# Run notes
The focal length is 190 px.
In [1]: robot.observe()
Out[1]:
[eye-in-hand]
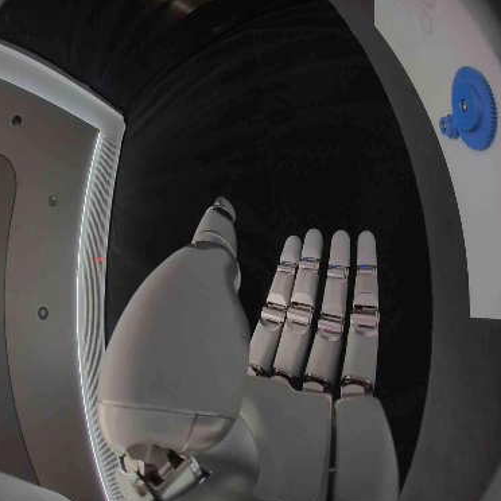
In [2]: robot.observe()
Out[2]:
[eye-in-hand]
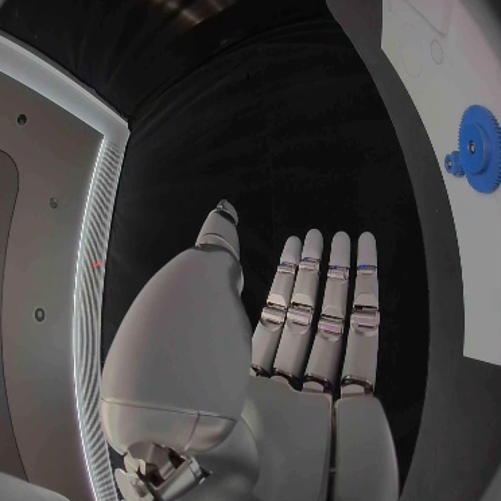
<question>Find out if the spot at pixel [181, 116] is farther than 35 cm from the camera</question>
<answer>yes</answer>
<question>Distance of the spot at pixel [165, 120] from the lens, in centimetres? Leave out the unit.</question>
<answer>90.2</answer>
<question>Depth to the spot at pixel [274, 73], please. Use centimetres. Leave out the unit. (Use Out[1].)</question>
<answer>60.7</answer>
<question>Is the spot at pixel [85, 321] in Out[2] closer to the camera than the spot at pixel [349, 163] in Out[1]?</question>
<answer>no</answer>
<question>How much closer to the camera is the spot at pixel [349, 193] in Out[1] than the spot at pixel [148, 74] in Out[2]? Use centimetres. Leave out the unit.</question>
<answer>40.9</answer>
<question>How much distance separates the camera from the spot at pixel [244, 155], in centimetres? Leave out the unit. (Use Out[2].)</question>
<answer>63.9</answer>
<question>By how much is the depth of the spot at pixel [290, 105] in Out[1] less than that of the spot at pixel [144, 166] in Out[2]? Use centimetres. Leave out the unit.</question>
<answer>34.1</answer>
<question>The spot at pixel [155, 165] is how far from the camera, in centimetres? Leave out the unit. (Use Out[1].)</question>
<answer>82.3</answer>
